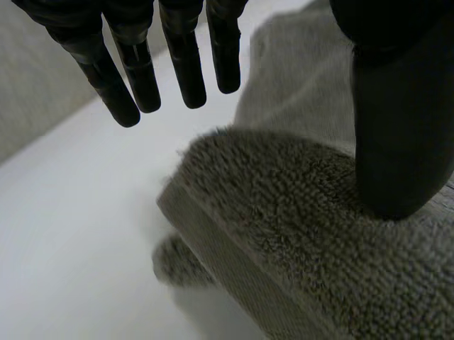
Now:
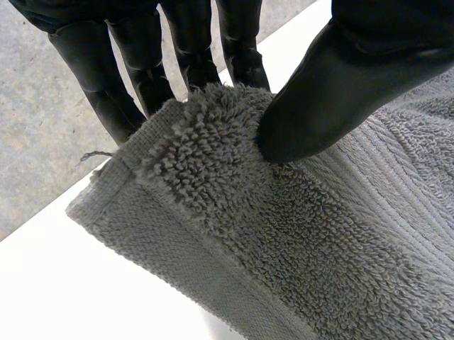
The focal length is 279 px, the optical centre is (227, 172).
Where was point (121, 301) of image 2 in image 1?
[48, 324]
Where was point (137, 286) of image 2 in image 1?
[71, 302]
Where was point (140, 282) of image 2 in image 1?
[76, 296]
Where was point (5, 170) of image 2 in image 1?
out of view
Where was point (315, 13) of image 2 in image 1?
out of view
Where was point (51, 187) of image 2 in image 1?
out of view
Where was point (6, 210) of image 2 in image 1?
out of view
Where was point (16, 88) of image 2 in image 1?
out of view
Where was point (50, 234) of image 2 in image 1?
out of view
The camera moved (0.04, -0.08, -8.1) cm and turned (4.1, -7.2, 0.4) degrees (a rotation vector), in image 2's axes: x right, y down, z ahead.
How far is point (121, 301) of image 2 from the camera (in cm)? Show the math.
Same point in image 1: (48, 324)
Lens distortion: small
Without the rotation = (48, 324) rotated by (-4.1, 7.2, -0.4) degrees = (89, 340)
Shift in y = 340 − 301 = 39 px
Pixels from centre = 340 − 172 = 168 px
Depth = (focal length × move down − pixels from centre × move ahead) ÷ shift = (279 × (-0.08) − 168 × (-8.1)) ÷ 39 = (-22.32 − (-1360.8)) ÷ 39 = 1338.48 ÷ 39 = 34.3 cm
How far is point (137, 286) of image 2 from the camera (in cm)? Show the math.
Same point in image 1: (71, 302)
Lens distortion: small
Without the rotation = (71, 302) rotated by (-4.1, 7.2, -0.4) degrees = (111, 319)
Shift in y = 319 − 286 = 33 px
Pixels from centre = 319 − 172 = 147 px
Depth = (focal length × move down − pixels from centre × move ahead) ÷ shift = (279 × (-0.08) − 147 × (-8.1)) ÷ 33 = (-22.32 − (-1190.7)) ÷ 33 = 1168.38 ÷ 33 = 35.4 cm
